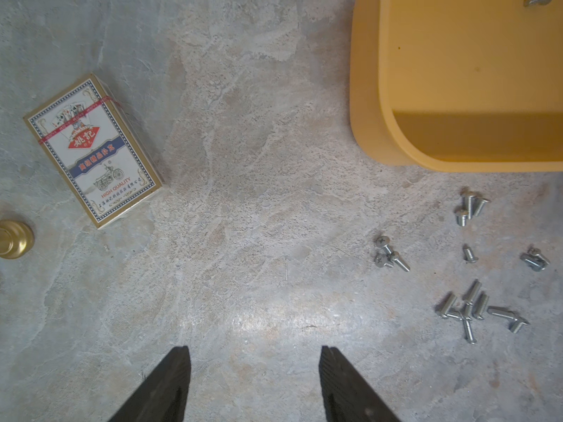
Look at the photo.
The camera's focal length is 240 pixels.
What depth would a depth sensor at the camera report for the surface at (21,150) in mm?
163
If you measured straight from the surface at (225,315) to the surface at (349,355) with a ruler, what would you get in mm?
121
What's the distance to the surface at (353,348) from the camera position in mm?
223
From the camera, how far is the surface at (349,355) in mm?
223
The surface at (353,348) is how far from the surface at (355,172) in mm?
150
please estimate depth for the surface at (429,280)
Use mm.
229
